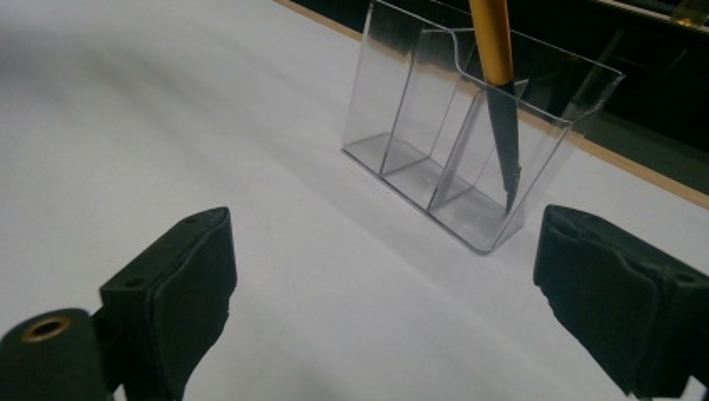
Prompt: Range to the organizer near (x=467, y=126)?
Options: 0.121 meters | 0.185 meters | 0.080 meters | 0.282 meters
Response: 0.185 meters

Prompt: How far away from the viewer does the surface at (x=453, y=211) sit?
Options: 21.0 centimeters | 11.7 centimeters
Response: 21.0 centimeters

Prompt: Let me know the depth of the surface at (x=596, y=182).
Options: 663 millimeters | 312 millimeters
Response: 312 millimeters

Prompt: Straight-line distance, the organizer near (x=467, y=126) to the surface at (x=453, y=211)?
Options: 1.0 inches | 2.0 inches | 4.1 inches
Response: 2.0 inches

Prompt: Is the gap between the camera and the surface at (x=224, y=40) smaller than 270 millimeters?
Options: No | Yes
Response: No

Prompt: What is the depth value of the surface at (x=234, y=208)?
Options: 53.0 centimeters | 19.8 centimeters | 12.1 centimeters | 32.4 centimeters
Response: 19.8 centimeters

